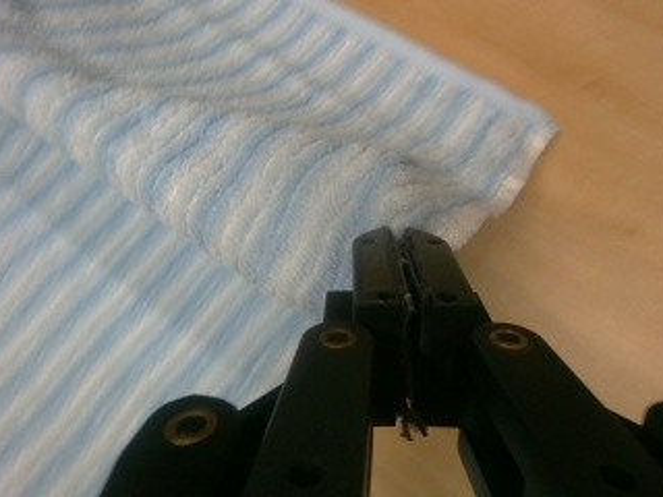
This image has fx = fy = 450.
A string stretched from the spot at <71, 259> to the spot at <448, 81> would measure 19.1 cm.
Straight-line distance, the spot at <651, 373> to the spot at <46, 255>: 25.5 cm.
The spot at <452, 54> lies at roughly 22.5 cm from the camera.
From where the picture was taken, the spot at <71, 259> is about 19.9 cm away.
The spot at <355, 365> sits 6.8 cm from the camera.
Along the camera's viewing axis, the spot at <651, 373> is 16.8 cm out.
